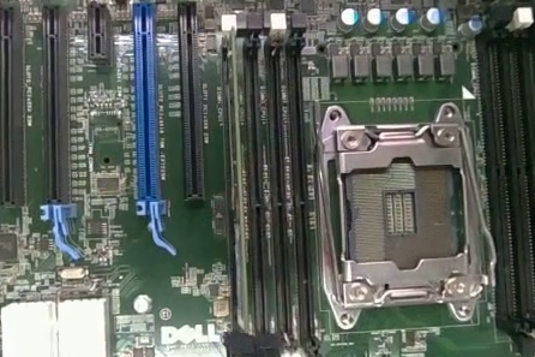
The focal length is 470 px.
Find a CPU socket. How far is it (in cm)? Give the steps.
Pixel: (412, 243)
Endpoints: (400, 125), (410, 304)
Size in the image = sqrt((410 - 400)**2 + (304 - 125)**2) = 179 px
True size ~ 8.2 cm
Distance = focal length * true size / size in the image = 470 * 8.2 / 179 = 21.5 cm
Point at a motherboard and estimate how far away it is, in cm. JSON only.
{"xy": [251, 120], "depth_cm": 21.8}
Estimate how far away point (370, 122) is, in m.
0.22
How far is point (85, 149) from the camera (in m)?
0.22
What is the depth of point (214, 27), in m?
0.22
